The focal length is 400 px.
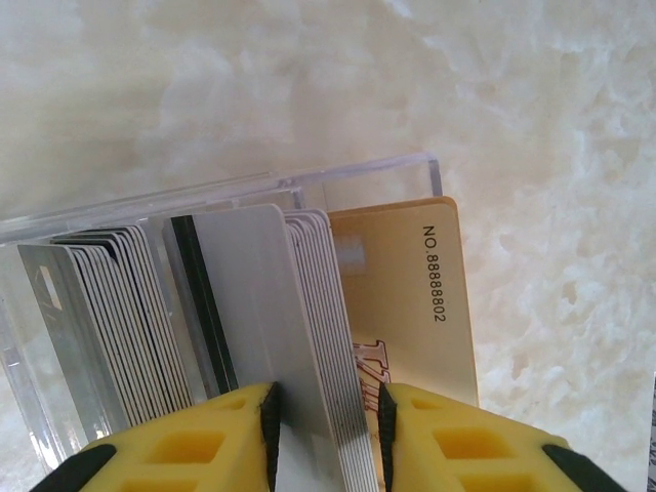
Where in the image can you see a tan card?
(410, 298)

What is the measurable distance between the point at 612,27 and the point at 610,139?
0.181 feet

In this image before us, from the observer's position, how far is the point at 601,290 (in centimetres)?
22.3

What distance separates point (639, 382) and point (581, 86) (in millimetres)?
184

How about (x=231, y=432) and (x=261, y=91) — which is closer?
(x=231, y=432)

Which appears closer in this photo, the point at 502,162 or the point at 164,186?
the point at 164,186

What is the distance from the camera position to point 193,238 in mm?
93

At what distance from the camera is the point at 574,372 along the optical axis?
224mm

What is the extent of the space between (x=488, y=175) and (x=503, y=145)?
17 mm

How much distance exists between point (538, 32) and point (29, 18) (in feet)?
0.650

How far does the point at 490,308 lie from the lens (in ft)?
0.635

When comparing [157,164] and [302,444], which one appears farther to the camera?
[157,164]

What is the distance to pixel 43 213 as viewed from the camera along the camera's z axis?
0.121 meters

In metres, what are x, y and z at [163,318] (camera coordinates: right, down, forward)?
(-0.036, 0.015, 0.087)

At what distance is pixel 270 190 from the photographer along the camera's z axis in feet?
0.480

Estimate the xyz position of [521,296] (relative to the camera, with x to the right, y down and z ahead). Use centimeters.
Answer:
(9.6, 2.3, 20.0)

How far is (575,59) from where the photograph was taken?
0.639 ft

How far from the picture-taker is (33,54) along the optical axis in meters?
0.115
